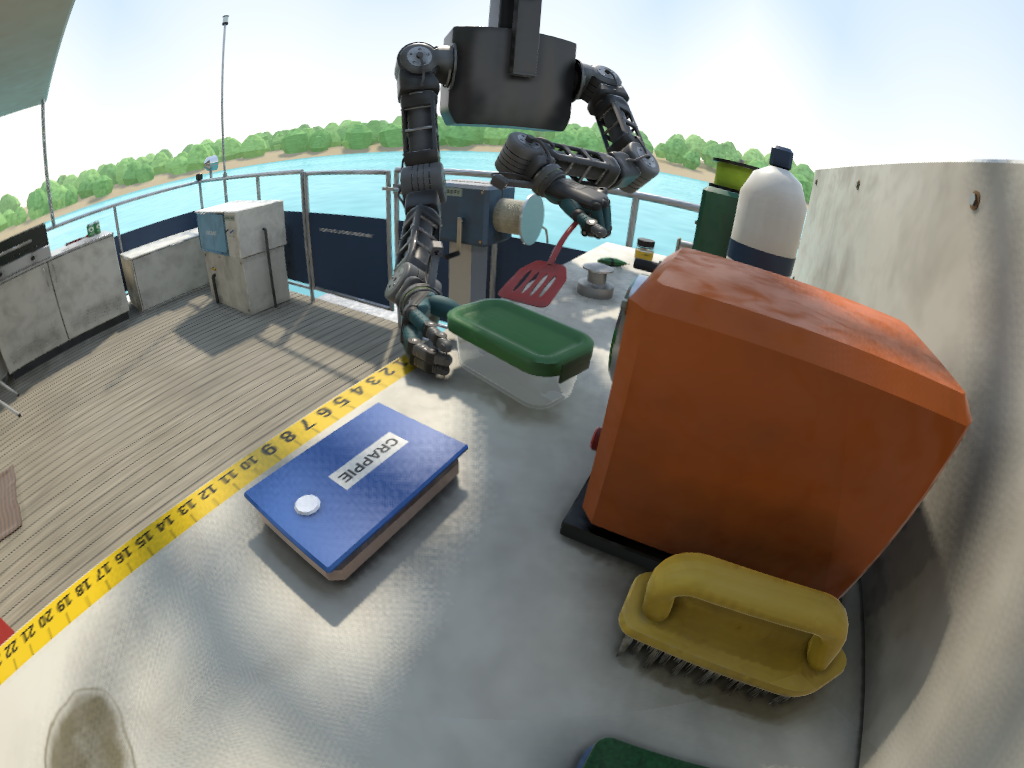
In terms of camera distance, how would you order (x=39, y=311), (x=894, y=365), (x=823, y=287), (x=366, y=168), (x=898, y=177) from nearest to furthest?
(x=894, y=365) < (x=898, y=177) < (x=823, y=287) < (x=39, y=311) < (x=366, y=168)

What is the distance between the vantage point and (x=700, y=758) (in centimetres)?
16.2

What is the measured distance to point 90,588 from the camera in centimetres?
19.1

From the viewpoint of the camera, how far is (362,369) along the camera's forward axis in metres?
2.207

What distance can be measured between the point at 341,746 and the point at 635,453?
245mm

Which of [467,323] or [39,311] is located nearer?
[467,323]

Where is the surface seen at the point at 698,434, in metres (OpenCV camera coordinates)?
(0.103, 0.028, 0.220)

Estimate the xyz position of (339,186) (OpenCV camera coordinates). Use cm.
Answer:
(-790.4, -905.0, 1706.2)

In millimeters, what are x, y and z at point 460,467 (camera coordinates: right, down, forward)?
(-45, 74, 370)

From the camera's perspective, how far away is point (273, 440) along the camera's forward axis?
1.228ft

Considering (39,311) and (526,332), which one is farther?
(39,311)

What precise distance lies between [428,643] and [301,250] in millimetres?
3249

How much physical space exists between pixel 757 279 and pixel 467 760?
341 millimetres

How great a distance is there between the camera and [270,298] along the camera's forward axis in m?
2.857

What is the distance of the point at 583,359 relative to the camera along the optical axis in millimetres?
436

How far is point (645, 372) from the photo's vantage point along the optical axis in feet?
0.724

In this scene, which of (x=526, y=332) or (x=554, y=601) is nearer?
(x=554, y=601)

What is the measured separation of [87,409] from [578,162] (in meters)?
2.834

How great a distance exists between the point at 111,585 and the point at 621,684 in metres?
0.380

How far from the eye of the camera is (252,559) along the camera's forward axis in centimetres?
26.0

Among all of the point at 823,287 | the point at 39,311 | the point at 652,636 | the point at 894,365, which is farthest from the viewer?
the point at 39,311

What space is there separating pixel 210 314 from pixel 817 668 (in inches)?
146.49

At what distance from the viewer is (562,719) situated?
0.190m
